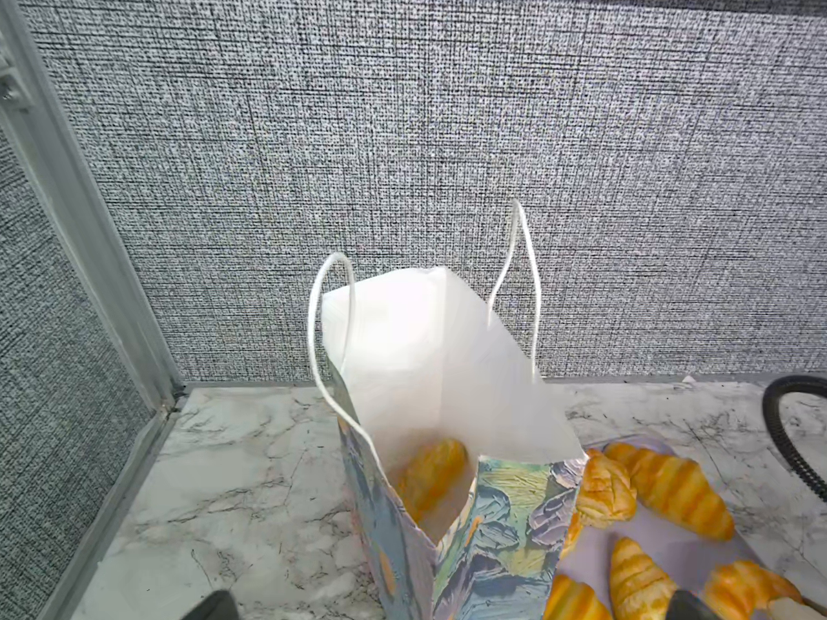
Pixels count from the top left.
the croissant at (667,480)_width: 7 centimeters
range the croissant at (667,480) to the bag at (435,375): 29 centimeters
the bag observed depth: 42 centimeters
